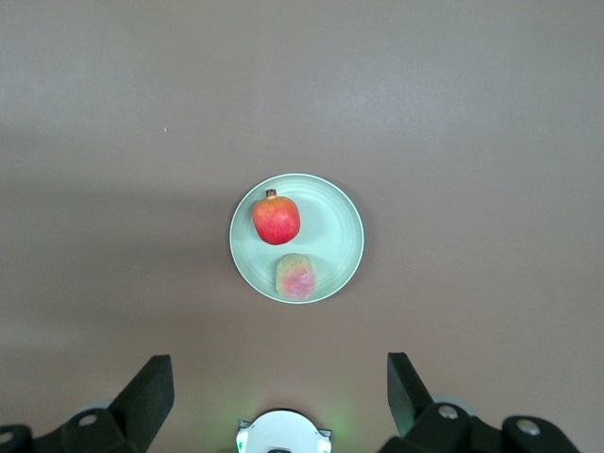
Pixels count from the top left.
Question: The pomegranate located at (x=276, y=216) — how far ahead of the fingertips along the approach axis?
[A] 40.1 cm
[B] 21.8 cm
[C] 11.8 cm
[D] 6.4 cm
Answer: [A] 40.1 cm

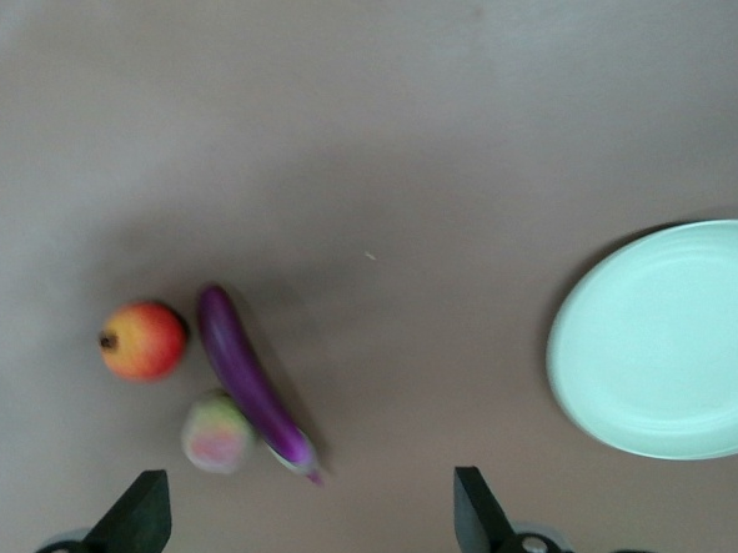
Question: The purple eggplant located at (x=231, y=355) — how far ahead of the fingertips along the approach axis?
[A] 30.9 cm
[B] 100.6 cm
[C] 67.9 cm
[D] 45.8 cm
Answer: [A] 30.9 cm

